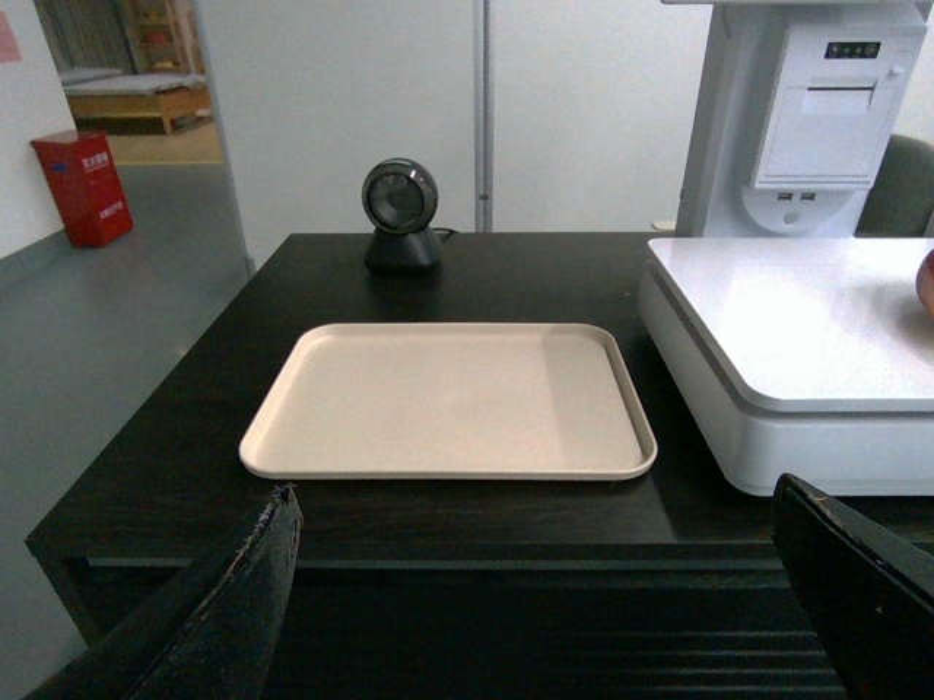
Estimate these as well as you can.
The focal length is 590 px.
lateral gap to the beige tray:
left by 0.099 m
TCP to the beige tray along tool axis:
0.337 m
